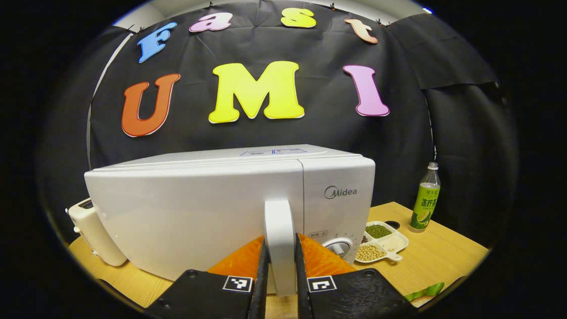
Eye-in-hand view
closest to lens, the spot at (x=309, y=127) or the spot at (x=269, y=194): The spot at (x=269, y=194)
real distance the spot at (x=410, y=241) to the spot at (x=309, y=127): 0.519m
closest to lens, the spot at (x=155, y=103) or the spot at (x=331, y=58): The spot at (x=155, y=103)
depth margin the spot at (x=176, y=140) over the spot at (x=410, y=241): 0.251m
the spot at (x=199, y=236) depth from viewpoint: 0.128m
